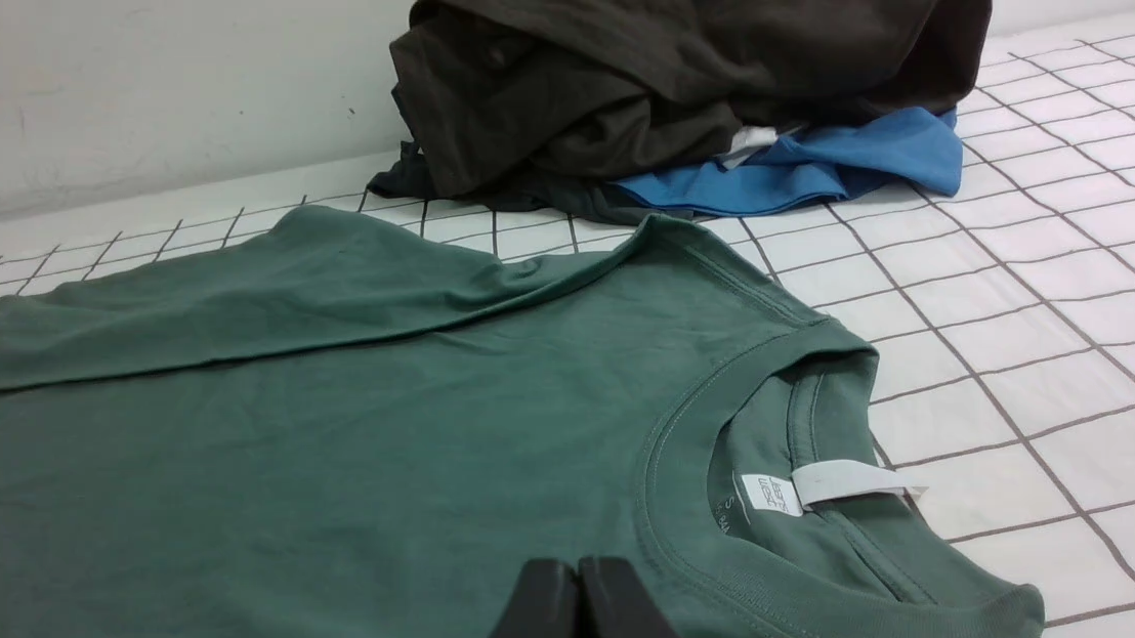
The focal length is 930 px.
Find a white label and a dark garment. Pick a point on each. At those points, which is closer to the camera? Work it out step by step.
White label: at (770, 493), depth ≈ 33.2 cm
Dark garment: at (593, 88), depth ≈ 56.3 cm
Comparison: 33.2 < 56.3
Closer: white label
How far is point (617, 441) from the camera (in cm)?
38.2
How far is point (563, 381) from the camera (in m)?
0.428
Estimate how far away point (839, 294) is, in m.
0.445
